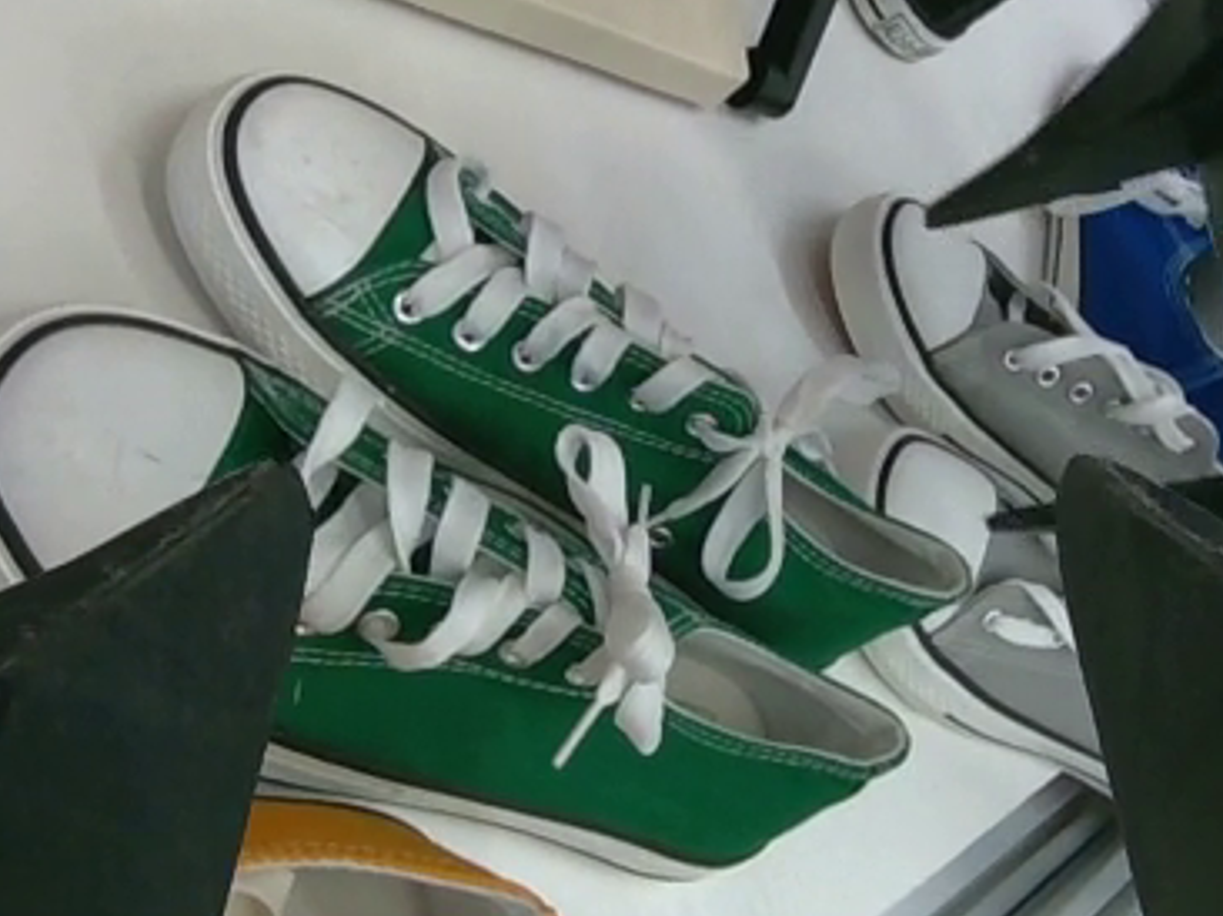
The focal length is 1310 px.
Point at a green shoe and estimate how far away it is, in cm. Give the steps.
Location: (359, 255)
Edges: (182, 141), (964, 590)
Size in pixels = √((964 - 182)² + (590 - 141)²) = 902 px
Actual size ≈ 25.8 cm
Depth = focal length × actual size / size in pixels = 1310 × 25.8 / 902 = 37.5 cm
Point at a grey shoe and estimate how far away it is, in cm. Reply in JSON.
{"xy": [1004, 372], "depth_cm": 51.4}
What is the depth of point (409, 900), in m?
0.303
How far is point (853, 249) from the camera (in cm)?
51.4
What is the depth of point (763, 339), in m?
0.501
